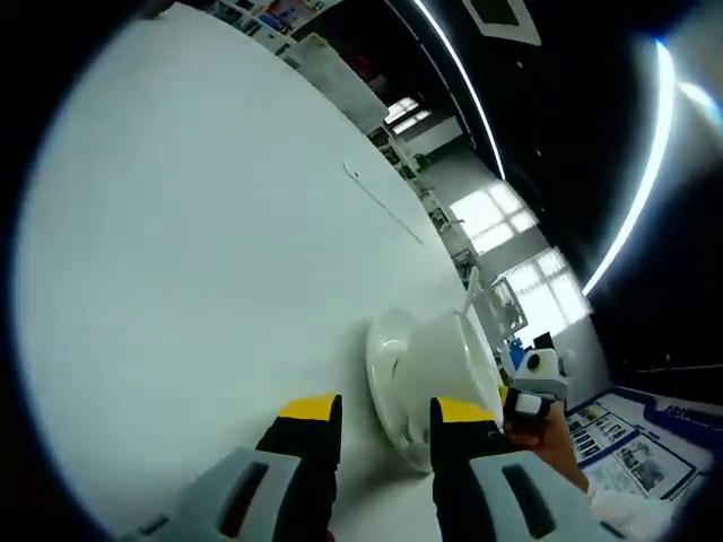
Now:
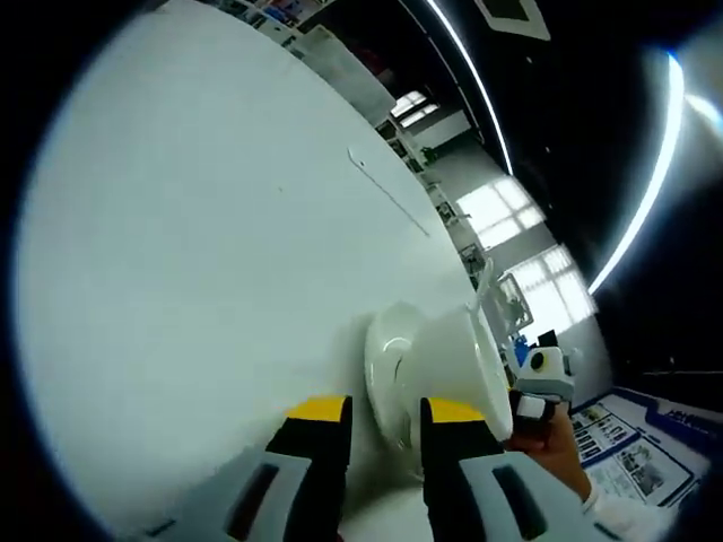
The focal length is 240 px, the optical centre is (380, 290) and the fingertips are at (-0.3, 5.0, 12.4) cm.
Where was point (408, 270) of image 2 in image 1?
[402, 277]
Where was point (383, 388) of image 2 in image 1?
[383, 389]
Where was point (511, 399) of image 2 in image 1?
[507, 396]
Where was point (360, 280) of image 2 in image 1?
[358, 288]
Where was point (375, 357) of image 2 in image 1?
[375, 359]
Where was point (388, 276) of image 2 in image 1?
[383, 283]
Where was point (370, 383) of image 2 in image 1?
[372, 385]
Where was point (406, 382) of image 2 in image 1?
[403, 382]
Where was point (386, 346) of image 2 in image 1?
[383, 348]
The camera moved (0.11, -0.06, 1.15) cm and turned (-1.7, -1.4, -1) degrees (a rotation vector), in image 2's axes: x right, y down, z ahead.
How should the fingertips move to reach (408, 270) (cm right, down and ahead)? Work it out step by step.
Same point in image 1: (402, 277)
Lens distortion: small
With the camera's turn undone = (402, 277) rotated by (1.7, 1.4, 1) degrees = (408, 270)
Disparity in x = 408 - 408 = 0 px, too small to triangulate
Depth by eye ≈ 31.0 cm
Right of the camera = (x - centre x) * depth / focal length = (408 - 380) * 31.0 / 240 = 3.6 cm
Down from the camera = (y - centre y) * depth / focal length = (270 - 290) * 31.0 / 240 = -2.6 cm
Offset = (right, down, depth) - fingertips = (3.6, -2.6, 31.0) - (-0.3, 5.0, 12.4) = (3.9, -7.6, 18.6) cm
Would the fingertips close on that exact spot? no
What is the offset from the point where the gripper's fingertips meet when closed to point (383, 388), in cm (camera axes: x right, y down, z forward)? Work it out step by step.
Same point in image 1: (383, 389)
Lens distortion: small
With the camera's turn undone = (383, 389) rotated by (1.7, 1.4, 1) degrees = (387, 381)
Disparity in y = 381 - 388 = -7 px, too small to triangulate
Depth by eye ≈ 13.2 cm
Right of the camera ≈ 0.2 cm
Down from the camera ≈ 5.8 cm
Offset = (right, down, depth) - fingertips = (0.2, 5.8, 13.2) - (-0.3, 5.0, 12.4) = (0.5, 0.8, 0.8) cm
Would the fingertips close on that exact spot? maybe
